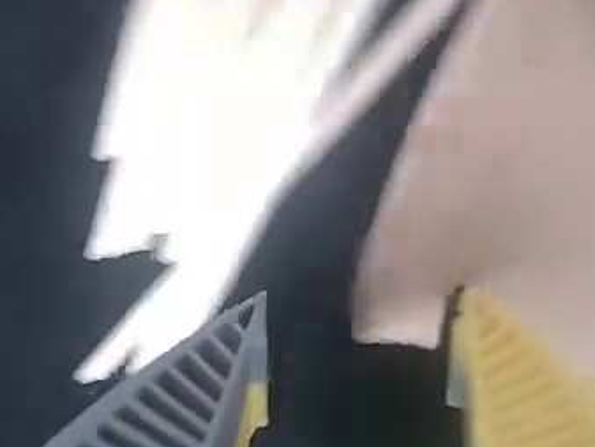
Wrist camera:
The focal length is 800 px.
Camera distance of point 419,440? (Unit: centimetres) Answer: 21.2 centimetres.
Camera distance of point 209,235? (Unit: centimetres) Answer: 19.5 centimetres.
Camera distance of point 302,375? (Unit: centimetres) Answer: 20.8 centimetres.
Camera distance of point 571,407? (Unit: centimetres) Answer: 10.2 centimetres.
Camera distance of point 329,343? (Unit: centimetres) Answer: 20.4 centimetres.
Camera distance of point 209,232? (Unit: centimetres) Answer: 19.4 centimetres.
